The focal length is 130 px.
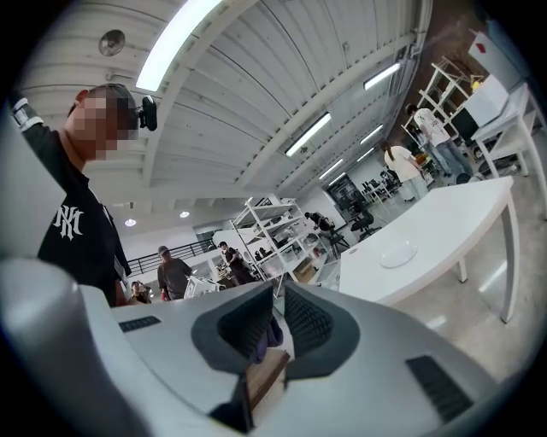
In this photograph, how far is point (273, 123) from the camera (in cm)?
218.8

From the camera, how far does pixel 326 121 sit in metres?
2.204

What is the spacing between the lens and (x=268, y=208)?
283.3 centimetres

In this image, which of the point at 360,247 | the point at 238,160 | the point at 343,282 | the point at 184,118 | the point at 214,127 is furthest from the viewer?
the point at 238,160

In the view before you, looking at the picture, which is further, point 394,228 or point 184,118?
point 184,118

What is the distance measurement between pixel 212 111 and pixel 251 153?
4.249 ft

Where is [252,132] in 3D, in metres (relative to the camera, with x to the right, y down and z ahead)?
(-0.423, -1.606, 2.142)

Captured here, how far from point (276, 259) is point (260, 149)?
2333 mm

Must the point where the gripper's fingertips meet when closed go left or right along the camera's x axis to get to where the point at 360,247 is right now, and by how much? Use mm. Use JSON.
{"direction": "right", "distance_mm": 580}

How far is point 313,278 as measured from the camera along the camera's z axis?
236.3 centimetres

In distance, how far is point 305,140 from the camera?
2531 millimetres

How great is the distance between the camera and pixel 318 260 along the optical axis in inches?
138.05

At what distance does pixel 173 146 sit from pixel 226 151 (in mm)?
958

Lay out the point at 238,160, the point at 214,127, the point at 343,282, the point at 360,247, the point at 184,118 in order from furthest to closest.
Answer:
the point at 238,160
the point at 214,127
the point at 184,118
the point at 360,247
the point at 343,282

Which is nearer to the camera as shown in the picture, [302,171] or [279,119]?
[279,119]

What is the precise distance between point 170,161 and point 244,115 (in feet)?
4.645

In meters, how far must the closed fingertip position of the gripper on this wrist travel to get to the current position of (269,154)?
2.934

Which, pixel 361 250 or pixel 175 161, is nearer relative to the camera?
pixel 361 250

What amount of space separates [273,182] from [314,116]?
2.441 m

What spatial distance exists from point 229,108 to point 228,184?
1758 mm

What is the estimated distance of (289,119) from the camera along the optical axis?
224.4 centimetres

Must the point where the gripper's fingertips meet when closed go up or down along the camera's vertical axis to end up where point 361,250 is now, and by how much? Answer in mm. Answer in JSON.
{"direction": "down", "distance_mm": 153}

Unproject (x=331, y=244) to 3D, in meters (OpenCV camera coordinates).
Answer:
(1.546, 0.736, 3.346)

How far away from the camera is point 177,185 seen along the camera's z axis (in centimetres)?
195.5

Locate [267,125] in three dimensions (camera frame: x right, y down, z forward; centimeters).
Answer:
(-13.8, -179.5, 216.3)

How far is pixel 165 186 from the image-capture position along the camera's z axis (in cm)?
178.4

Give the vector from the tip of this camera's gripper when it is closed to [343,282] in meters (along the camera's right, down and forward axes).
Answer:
(0.338, 0.260, 0.440)
